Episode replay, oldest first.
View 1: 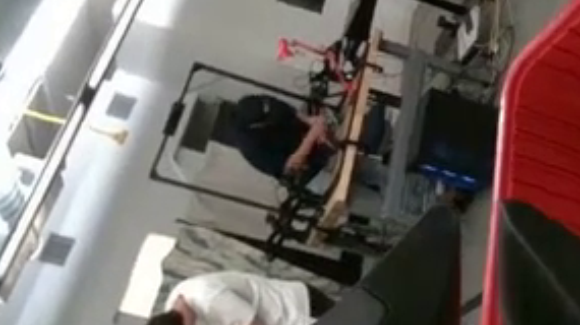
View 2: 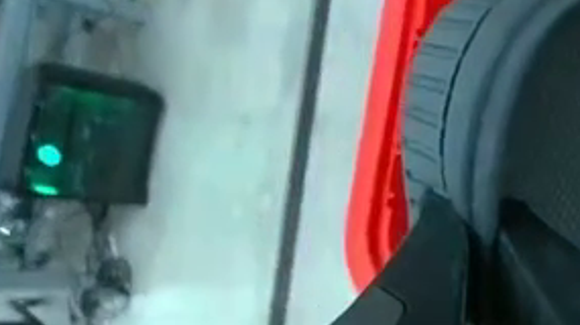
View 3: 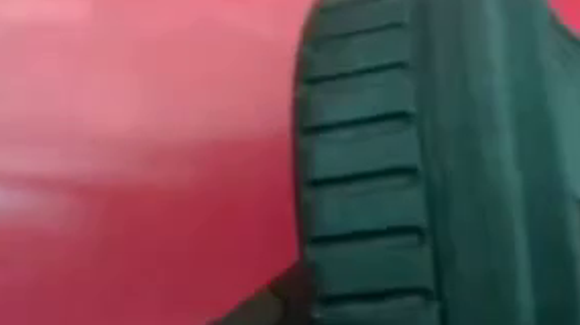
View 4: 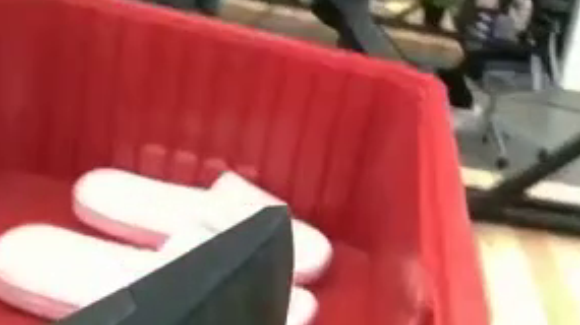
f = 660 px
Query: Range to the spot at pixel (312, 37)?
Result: 2.15 m
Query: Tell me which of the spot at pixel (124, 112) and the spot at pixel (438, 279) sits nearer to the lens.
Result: the spot at pixel (438, 279)
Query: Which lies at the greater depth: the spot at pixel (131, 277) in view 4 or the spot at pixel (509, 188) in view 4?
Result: the spot at pixel (509, 188) in view 4
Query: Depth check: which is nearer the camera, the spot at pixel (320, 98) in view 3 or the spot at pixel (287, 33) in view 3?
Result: the spot at pixel (320, 98) in view 3
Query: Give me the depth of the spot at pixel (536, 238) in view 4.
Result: 0.81 m
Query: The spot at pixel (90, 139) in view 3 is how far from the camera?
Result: 0.18 m
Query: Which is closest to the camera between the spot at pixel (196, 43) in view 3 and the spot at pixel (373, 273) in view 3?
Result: the spot at pixel (373, 273) in view 3
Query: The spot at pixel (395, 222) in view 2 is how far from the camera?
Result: 0.35 m
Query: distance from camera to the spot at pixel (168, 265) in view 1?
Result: 4.62 m
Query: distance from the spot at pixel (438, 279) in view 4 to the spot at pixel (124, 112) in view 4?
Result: 0.48 m
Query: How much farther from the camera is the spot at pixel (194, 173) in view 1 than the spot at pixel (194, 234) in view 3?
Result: 4.14 m
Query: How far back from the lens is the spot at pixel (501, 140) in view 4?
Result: 3.65 m
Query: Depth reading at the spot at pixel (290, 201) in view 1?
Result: 3.91 m
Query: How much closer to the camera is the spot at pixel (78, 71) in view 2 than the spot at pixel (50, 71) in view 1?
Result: 1.68 m
